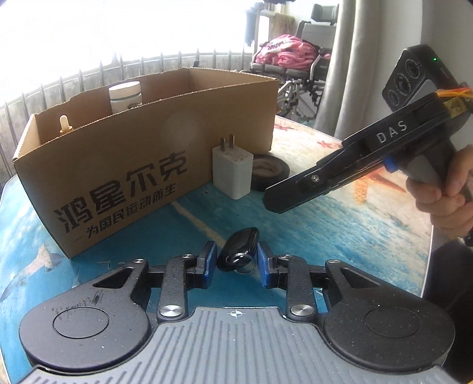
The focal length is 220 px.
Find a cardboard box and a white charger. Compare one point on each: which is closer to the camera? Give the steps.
Cardboard box: at (124, 183), depth ≈ 16.7 cm
White charger: at (232, 171), depth ≈ 21.3 cm
Compare the depths: 16.7 < 21.3
Closer to the camera: cardboard box
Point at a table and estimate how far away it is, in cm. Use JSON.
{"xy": [340, 230], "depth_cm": 19.9}
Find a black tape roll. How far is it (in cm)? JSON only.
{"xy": [269, 173], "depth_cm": 25.0}
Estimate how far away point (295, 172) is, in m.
0.28
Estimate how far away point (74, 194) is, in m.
0.13
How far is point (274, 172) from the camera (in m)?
0.25
